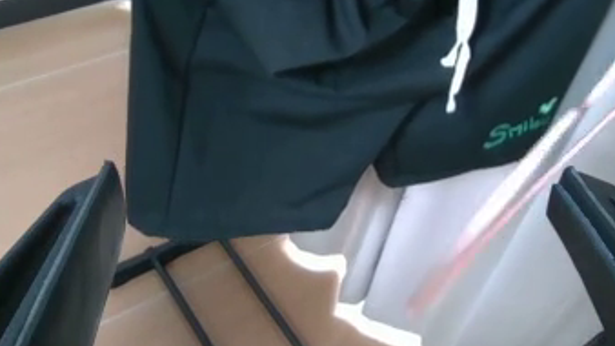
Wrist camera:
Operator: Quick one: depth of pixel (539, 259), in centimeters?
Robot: 79.7 centimeters
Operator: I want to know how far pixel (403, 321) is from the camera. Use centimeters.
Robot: 116.9 centimeters
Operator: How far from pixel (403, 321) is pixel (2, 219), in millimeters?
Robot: 933 millimeters
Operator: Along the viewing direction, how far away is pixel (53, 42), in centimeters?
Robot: 174.2 centimeters
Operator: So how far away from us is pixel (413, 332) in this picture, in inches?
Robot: 45.6 inches
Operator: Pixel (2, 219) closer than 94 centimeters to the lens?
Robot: no
